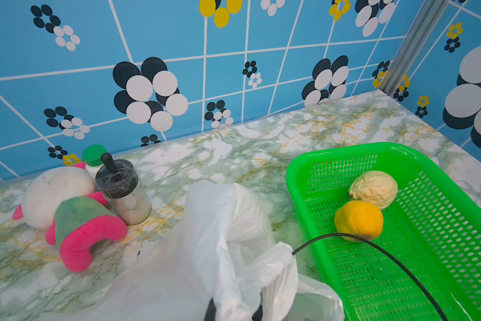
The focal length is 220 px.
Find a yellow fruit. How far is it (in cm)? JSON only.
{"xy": [358, 216], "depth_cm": 36.0}
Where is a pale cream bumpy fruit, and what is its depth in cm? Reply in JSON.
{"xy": [373, 187], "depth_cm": 39.2}
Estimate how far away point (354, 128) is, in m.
0.584
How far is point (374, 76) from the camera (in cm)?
68.6
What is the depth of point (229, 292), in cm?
8.9
